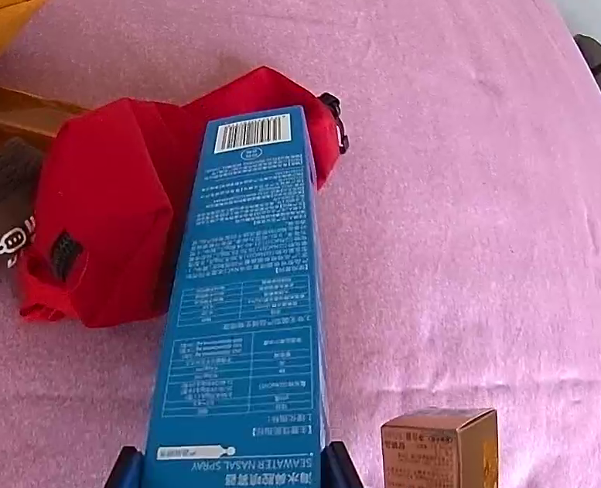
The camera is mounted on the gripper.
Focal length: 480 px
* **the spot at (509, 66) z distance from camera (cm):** 47.7
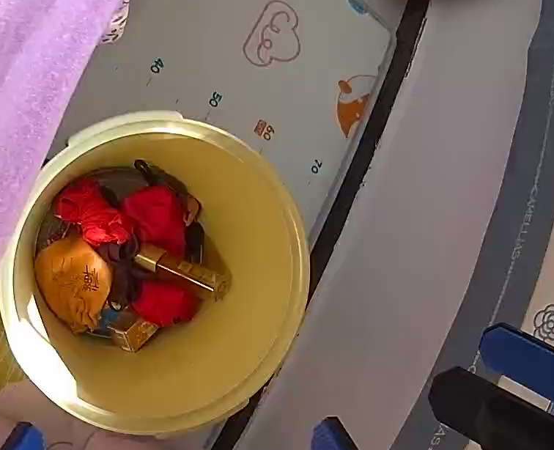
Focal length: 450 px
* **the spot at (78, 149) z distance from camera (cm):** 33.5
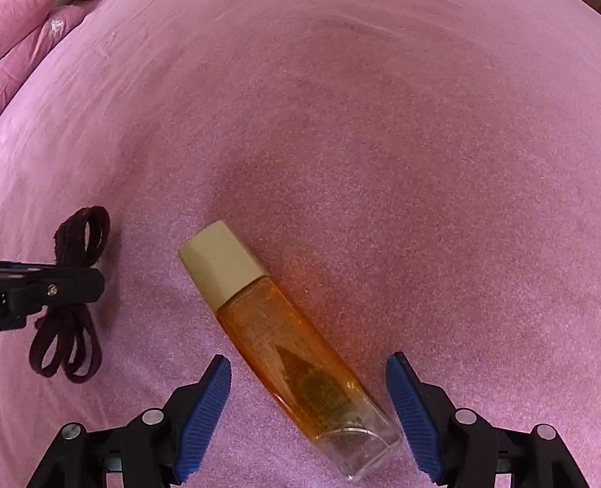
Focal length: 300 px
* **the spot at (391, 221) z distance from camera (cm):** 14.5
